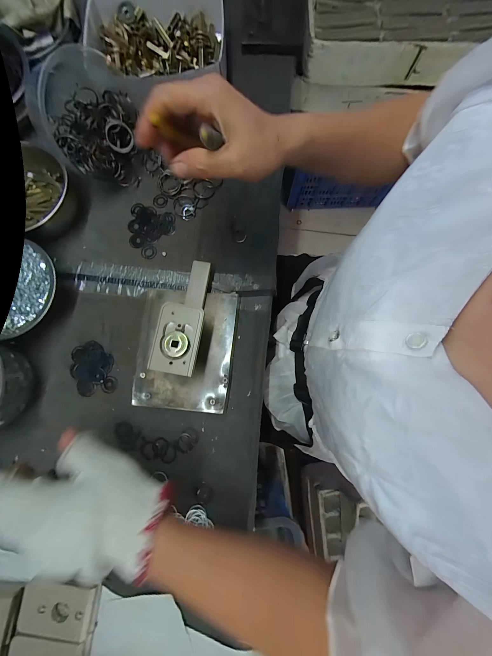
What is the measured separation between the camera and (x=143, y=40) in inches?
14.15

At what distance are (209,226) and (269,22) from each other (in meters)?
0.357

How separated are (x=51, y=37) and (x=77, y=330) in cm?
47.1

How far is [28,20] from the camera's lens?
1.196 feet

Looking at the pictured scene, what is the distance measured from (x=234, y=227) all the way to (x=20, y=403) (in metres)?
0.362

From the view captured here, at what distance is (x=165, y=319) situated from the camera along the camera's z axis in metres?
0.274

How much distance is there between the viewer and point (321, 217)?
3.740 feet

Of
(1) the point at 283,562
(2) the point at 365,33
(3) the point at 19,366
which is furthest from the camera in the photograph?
(2) the point at 365,33

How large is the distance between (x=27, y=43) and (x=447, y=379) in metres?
0.703

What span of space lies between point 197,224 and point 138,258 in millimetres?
102

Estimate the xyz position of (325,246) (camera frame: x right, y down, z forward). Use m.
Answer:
(0.382, -0.393, 1.153)

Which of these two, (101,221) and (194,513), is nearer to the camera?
(194,513)

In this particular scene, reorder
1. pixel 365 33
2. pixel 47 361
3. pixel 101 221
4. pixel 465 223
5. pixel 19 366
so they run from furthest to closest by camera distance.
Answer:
1. pixel 365 33
2. pixel 101 221
3. pixel 47 361
4. pixel 19 366
5. pixel 465 223

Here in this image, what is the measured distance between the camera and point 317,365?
26.7 centimetres

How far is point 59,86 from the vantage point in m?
0.323

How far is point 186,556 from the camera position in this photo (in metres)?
0.189

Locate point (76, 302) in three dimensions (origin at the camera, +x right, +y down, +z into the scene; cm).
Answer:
(-23.8, -3.6, 33.7)

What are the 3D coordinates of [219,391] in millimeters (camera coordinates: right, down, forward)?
(-34, 80, 303)

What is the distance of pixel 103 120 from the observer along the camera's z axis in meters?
0.331

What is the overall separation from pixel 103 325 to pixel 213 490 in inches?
10.33

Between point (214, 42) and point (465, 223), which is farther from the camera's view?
point (214, 42)

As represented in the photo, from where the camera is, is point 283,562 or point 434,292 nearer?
point 434,292

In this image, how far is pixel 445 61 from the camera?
59.3 centimetres
